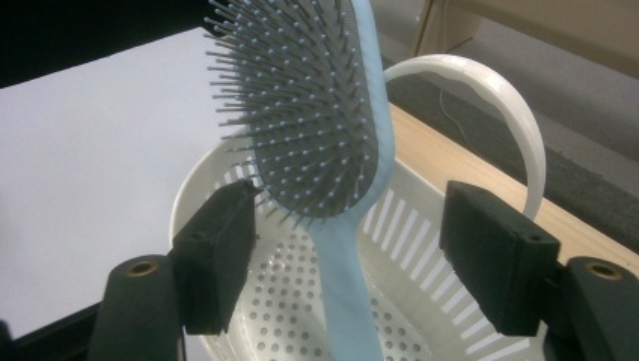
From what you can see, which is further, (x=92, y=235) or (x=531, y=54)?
(x=531, y=54)

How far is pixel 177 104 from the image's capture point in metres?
0.346

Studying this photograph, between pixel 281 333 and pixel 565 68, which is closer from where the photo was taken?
pixel 281 333

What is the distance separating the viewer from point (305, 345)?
196 millimetres

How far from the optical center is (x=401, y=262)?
0.196 meters

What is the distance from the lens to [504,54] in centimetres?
185.4

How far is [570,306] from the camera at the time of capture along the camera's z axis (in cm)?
6.1

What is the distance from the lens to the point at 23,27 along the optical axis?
501 millimetres

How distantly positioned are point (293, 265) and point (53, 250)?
0.565 feet

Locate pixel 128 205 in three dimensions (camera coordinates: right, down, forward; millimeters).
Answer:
(-152, 20, 261)

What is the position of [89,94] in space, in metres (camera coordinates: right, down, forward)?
(-0.246, -0.093, 0.349)

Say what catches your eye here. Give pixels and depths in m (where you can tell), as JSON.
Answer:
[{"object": "white basket", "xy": [421, 226], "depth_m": 0.170}, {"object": "light blue hairbrush", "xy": [332, 142]}]

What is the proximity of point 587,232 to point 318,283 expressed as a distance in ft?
0.833

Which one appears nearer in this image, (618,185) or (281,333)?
(281,333)

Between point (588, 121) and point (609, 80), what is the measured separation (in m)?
0.456

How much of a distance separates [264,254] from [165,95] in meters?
0.230

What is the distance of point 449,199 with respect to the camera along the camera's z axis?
0.097 metres

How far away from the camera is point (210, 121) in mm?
332
